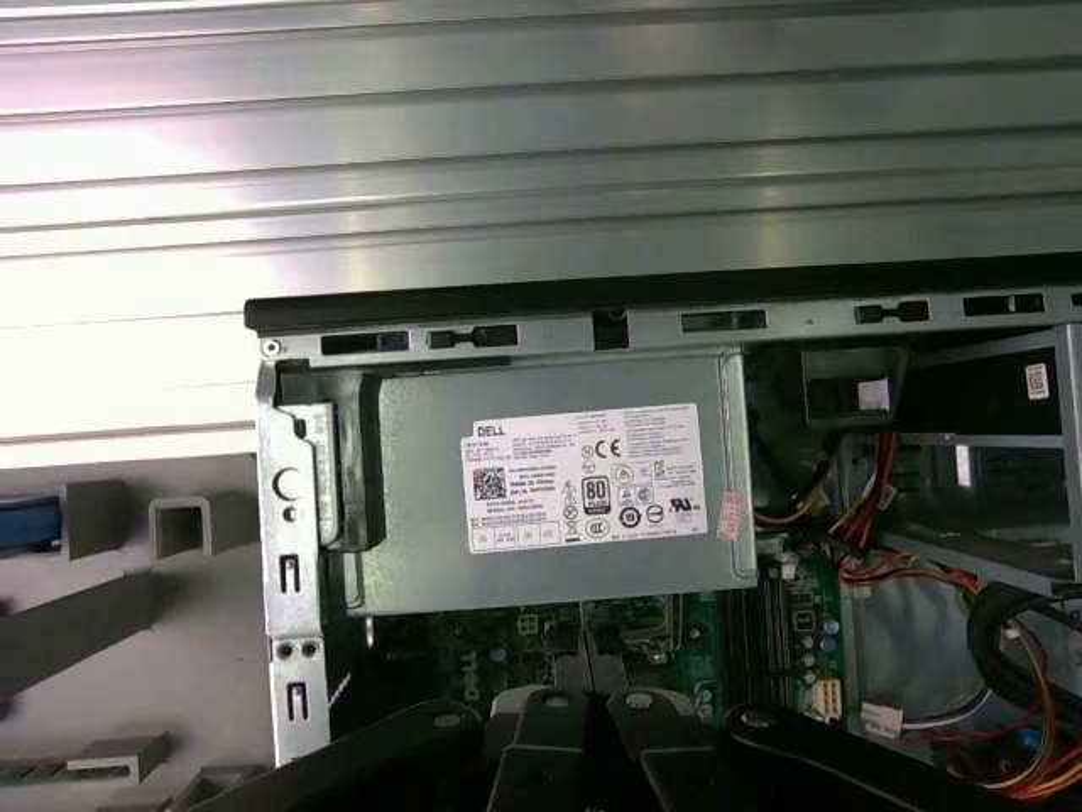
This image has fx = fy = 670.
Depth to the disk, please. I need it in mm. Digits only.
304
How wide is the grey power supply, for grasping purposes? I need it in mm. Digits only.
75
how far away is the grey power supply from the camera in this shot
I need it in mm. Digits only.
215
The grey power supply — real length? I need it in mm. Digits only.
117
